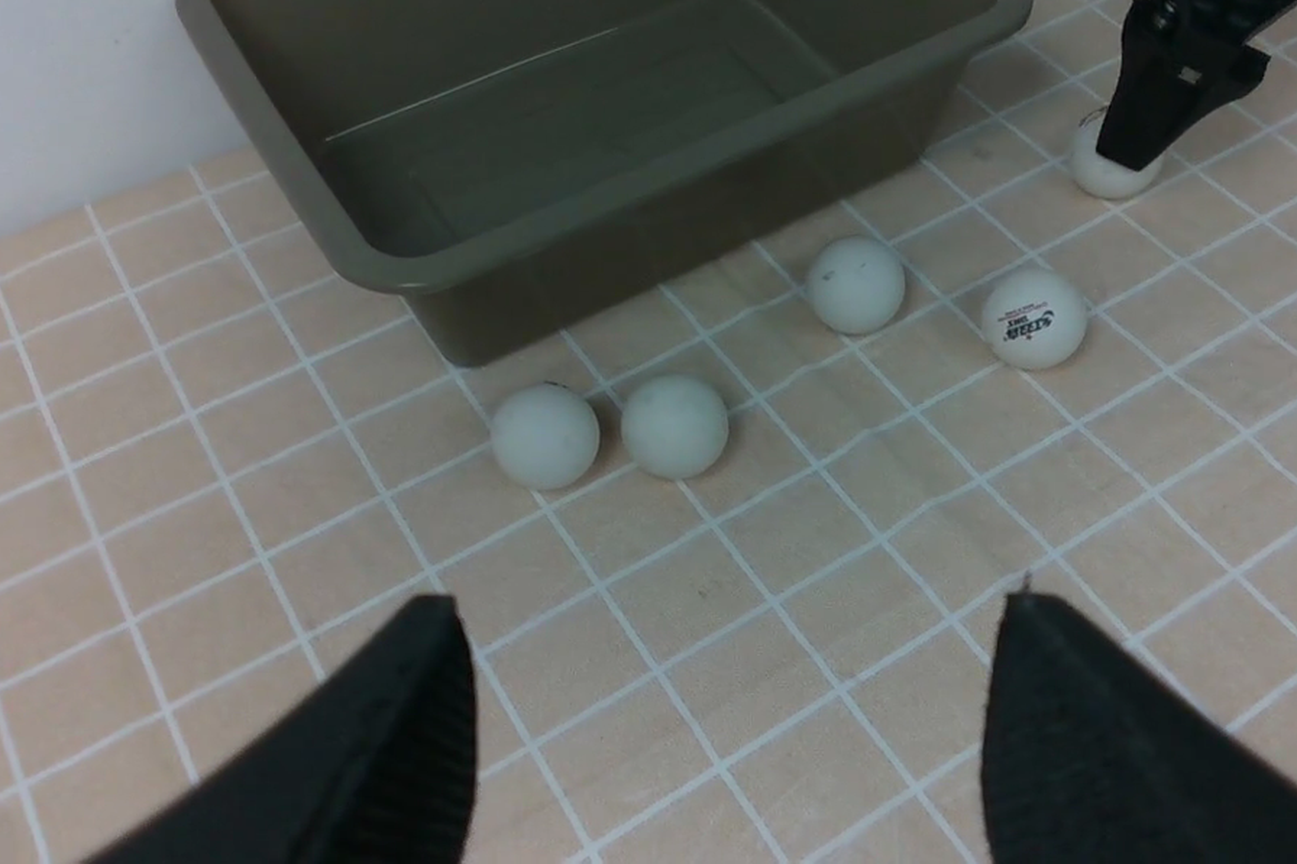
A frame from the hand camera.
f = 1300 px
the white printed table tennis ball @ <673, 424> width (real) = 38 millimetres
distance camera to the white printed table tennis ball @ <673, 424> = 468 millimetres
